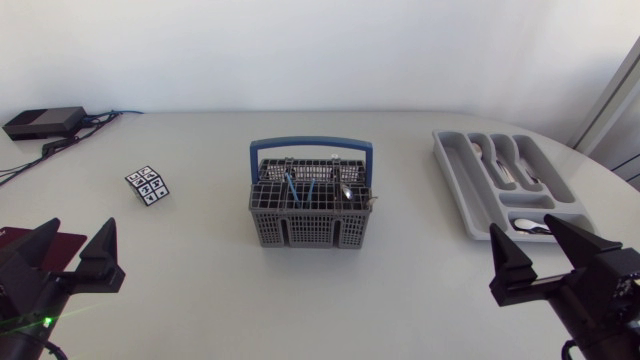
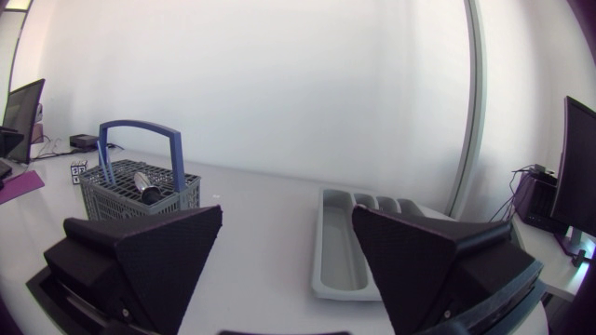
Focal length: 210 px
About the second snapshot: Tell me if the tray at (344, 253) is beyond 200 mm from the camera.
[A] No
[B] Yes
[B] Yes

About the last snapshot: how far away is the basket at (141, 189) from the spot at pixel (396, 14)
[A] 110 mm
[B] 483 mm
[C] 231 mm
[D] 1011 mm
[D] 1011 mm

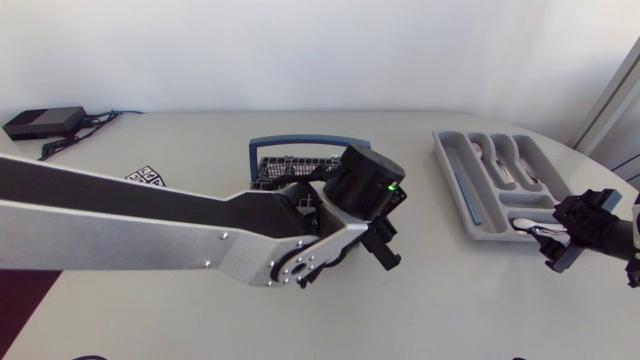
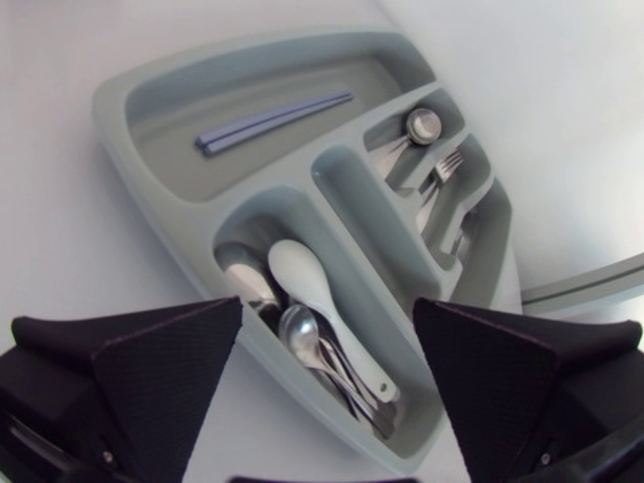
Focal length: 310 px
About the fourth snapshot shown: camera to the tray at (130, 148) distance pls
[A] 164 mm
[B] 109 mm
[B] 109 mm

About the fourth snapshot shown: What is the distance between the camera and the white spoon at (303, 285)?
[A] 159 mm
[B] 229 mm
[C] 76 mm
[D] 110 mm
[A] 159 mm

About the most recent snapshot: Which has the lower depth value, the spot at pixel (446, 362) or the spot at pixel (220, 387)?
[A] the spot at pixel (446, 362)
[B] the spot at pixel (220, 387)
[A] the spot at pixel (446, 362)

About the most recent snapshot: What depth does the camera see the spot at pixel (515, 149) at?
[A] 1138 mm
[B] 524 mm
[B] 524 mm

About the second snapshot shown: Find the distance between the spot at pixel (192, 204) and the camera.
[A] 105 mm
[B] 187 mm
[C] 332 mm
[C] 332 mm

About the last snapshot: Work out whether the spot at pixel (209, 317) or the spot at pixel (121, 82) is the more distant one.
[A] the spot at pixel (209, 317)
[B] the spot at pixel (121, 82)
[B] the spot at pixel (121, 82)

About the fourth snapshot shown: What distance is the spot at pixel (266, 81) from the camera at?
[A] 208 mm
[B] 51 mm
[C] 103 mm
[A] 208 mm

